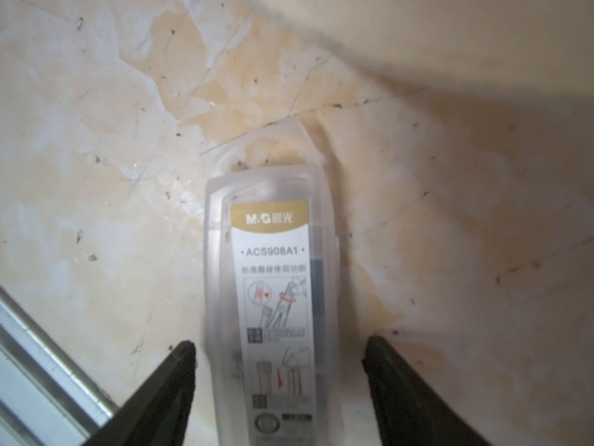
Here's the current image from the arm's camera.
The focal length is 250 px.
What's the depth to the point at [3, 77]? Use cm. Leave out the unit.
=> 9.5
What depth would a depth sensor at the camera report for the point at [166, 420]? Use cm. Leave out the unit.
=> 7.7
please estimate depth for the point at [498, 175]
Use cm. Leave out the unit.
=> 9.0
How far is the point at [487, 390] from where the picture was taken? Use cm. Leave out the unit.
=> 9.8
Say the depth of the point at [268, 165]. Use cm. Leave out the unit.
=> 9.3
Give me the depth of the point at [248, 392]. Use cm. Leave out the unit.
=> 8.4
